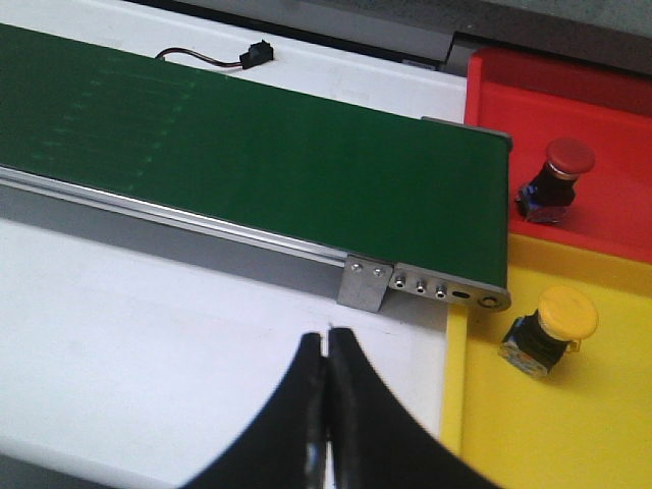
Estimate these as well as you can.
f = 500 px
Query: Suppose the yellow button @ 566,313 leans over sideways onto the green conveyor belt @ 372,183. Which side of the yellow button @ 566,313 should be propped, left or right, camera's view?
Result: left
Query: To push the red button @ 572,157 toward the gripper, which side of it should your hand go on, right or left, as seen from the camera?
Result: right
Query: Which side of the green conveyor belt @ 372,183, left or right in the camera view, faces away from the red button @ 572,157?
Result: left
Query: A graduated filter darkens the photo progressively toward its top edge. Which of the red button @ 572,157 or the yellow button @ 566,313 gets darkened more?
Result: the red button
